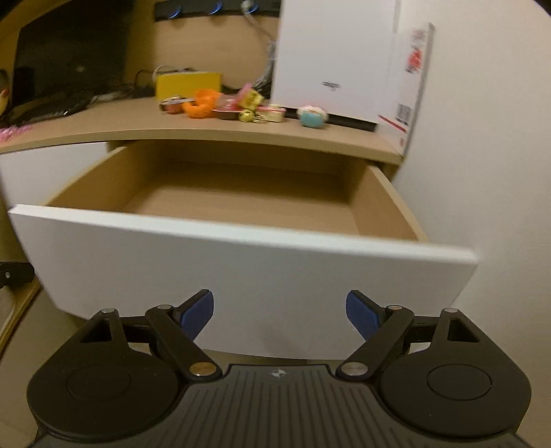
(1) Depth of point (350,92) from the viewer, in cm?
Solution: 41.6 cm
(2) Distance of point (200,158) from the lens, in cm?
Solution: 53.7 cm
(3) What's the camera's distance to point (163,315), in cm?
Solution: 8.2 cm
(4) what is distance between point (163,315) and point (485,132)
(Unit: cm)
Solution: 26.8 cm
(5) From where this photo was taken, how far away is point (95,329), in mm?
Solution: 67 mm
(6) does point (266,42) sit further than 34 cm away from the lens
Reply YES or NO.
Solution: YES
